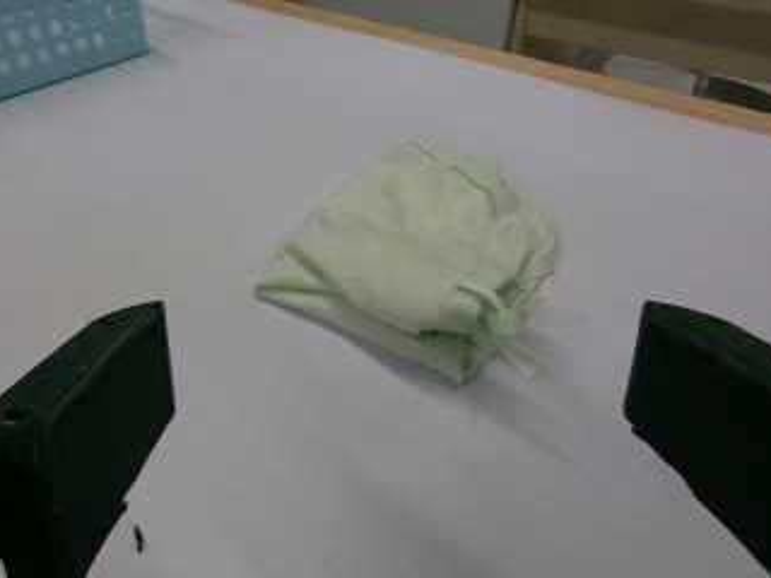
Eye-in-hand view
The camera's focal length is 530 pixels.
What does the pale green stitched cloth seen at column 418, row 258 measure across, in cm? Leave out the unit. 10.4
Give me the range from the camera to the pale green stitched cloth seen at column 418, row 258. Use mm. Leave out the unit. 197
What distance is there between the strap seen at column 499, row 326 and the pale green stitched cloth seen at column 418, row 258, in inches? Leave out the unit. 1.6
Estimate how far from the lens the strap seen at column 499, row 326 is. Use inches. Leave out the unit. 6.8
